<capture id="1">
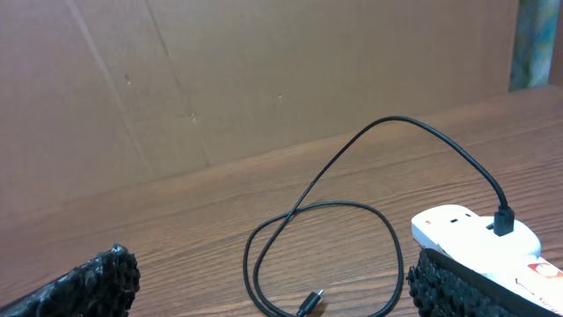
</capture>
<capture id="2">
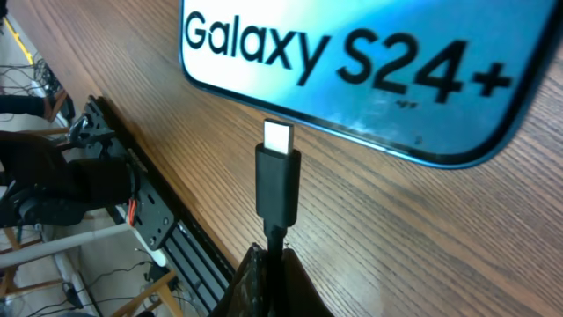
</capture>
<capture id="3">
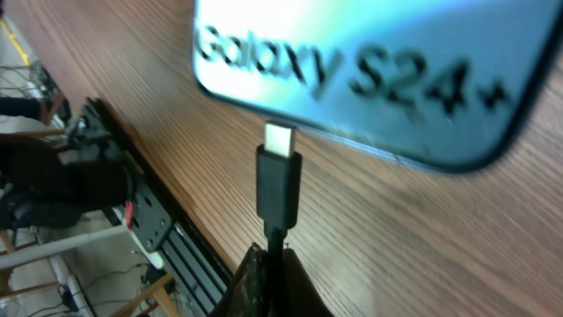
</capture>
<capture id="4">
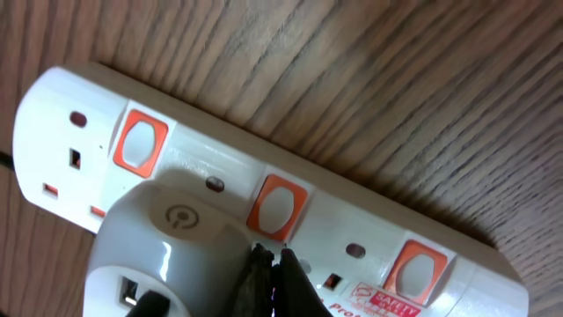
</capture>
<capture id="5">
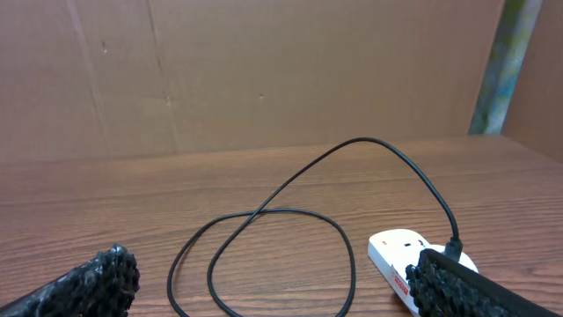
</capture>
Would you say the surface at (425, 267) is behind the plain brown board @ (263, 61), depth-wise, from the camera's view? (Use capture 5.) No
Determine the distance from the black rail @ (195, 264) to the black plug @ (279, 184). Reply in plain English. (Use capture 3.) I'd say 29.0 cm.
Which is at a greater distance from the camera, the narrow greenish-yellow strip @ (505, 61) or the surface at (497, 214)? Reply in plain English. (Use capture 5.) The narrow greenish-yellow strip @ (505, 61) is more distant.
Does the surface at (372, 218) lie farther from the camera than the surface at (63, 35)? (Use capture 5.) No
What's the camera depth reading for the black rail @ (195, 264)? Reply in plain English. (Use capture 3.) 33.0 cm, roughly.
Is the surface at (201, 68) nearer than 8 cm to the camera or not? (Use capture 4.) No
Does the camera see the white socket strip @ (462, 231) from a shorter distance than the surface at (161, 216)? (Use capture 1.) Yes
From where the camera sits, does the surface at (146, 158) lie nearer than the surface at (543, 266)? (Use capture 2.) No
